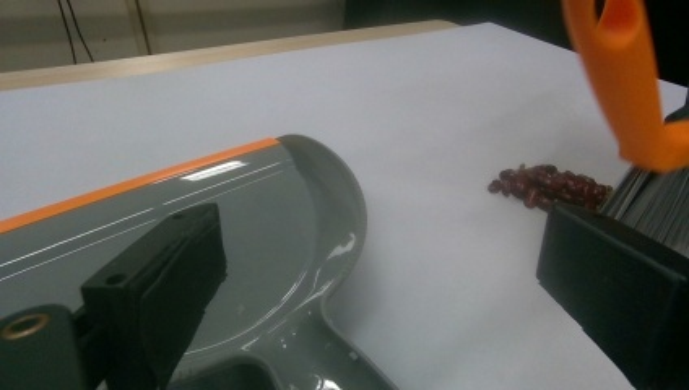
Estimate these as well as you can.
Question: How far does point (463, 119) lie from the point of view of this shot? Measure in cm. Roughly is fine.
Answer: 33

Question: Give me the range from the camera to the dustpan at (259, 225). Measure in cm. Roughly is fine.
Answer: 20

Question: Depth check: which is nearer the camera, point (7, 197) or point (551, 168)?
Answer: point (7, 197)

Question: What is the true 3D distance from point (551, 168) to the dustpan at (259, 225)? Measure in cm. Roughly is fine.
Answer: 23

